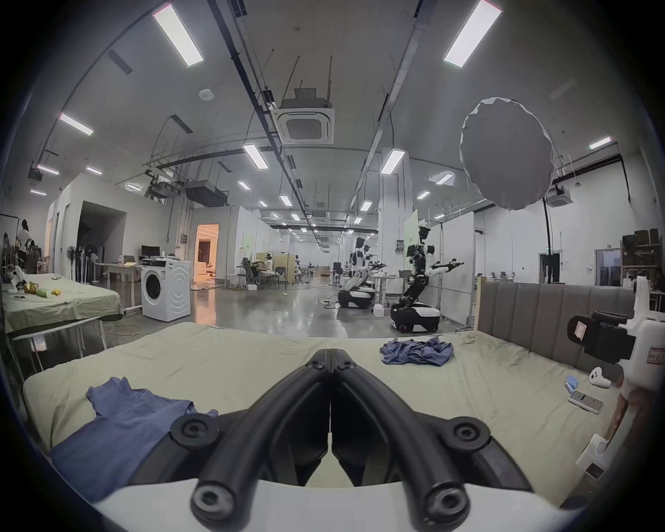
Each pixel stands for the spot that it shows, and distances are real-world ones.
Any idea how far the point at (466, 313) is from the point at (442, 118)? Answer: Straight line: 512.0 cm.
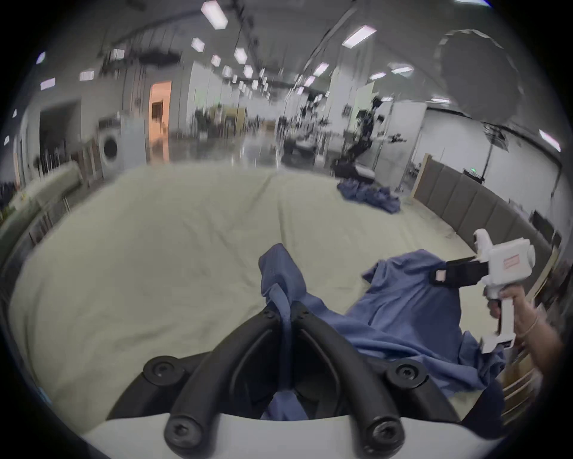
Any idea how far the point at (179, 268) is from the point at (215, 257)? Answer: Straight line: 7.3 cm.
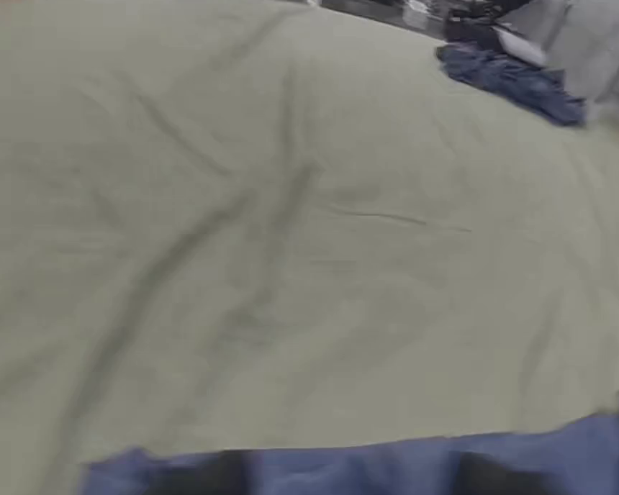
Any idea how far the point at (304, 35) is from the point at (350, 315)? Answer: Straight line: 64.3 cm.
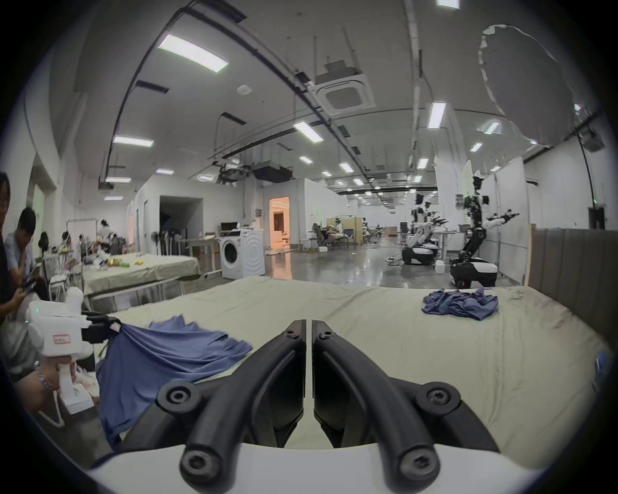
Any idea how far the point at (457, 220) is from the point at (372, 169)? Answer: Straight line: 478.8 cm.
